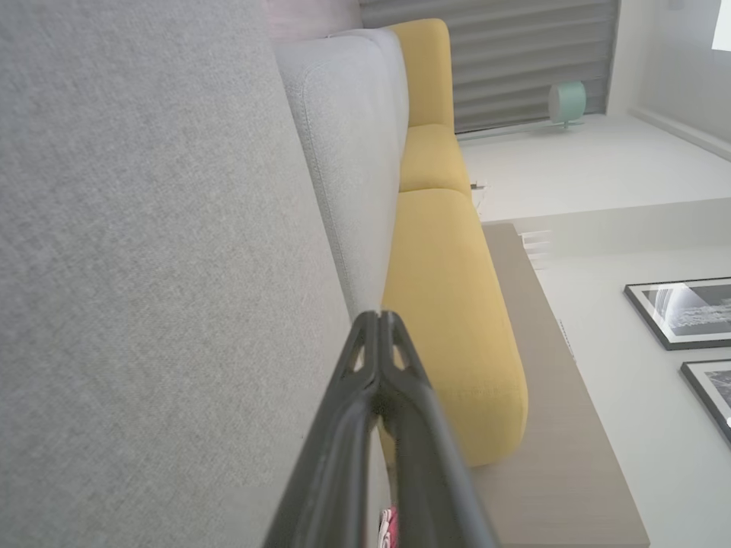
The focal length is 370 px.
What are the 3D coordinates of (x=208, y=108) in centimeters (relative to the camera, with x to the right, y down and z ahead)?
(-8.7, -9.2, 21.2)

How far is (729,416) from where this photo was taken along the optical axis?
43.02 inches

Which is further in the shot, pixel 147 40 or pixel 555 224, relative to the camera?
pixel 555 224

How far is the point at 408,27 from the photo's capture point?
8.218ft

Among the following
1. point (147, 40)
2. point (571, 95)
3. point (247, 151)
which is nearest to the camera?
point (147, 40)

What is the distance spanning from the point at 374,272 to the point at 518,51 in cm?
335.9

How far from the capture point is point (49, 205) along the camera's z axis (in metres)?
0.122

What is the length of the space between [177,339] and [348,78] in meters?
0.696

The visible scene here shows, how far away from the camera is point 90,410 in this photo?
12.9cm

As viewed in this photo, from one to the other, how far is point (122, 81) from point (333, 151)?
0.449 m

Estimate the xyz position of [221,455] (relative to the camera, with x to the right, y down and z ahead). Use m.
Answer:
(-0.075, 0.095, 0.191)

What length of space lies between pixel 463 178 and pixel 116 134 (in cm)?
180.8

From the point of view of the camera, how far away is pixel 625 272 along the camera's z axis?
1.838m

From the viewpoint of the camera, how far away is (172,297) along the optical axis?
0.556 feet

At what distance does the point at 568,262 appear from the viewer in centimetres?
201.0

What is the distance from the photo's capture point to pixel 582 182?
85.97 inches

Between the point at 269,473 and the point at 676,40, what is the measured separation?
390.7 centimetres

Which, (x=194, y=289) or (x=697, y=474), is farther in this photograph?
(x=697, y=474)

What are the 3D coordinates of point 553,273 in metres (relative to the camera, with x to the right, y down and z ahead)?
(1.004, -0.001, 1.951)

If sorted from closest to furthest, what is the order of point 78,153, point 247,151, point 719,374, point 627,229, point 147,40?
1. point 78,153
2. point 147,40
3. point 247,151
4. point 719,374
5. point 627,229

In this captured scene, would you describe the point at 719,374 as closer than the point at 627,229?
Yes

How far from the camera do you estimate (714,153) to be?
221.8 centimetres

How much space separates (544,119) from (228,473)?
4.017 metres
